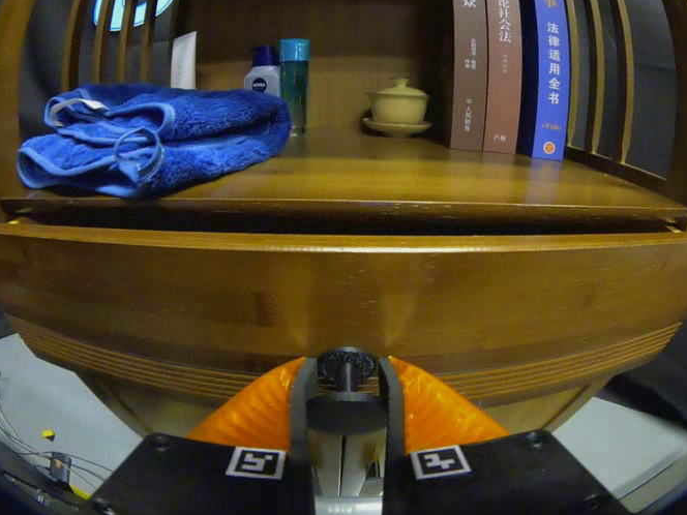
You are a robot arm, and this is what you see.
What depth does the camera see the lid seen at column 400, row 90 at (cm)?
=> It's about 35cm away.
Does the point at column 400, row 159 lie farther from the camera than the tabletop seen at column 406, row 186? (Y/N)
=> Y
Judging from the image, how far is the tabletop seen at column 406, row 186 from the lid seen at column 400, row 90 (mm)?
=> approx 250mm
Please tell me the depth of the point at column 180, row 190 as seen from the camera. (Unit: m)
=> Roughly 0.16m from the viewpoint.
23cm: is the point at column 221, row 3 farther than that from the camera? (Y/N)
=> Y
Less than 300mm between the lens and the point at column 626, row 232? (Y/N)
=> Y
